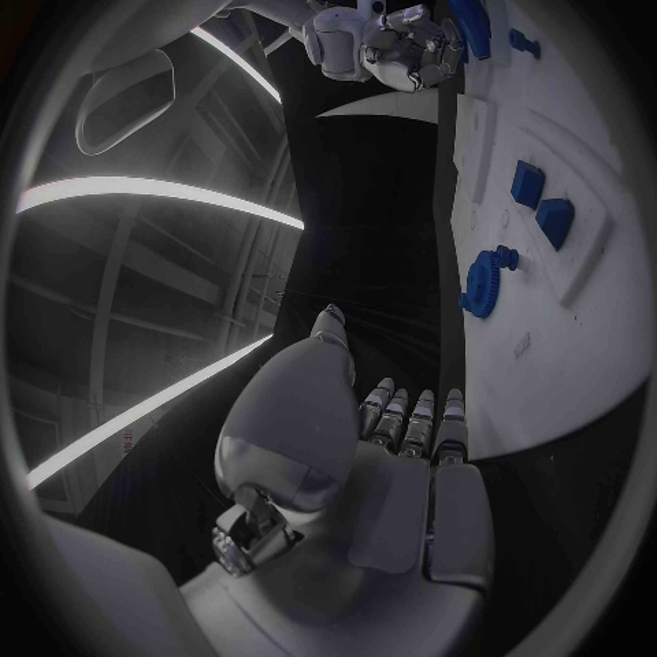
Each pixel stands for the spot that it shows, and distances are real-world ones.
What's the spatial distance between the spot at (485,277) and the spot at (497,379)? A rough figure will do.
3 inches

What depth would a depth sensor at the camera report for the spot at (485,277)? A rough figure will do.
5 inches

Is it more than 9 inches from the camera to the spot at (493,260)? (yes/no)
No

What is the distance between the camera and the spot at (497,379)? A rough figure will do.
4 inches

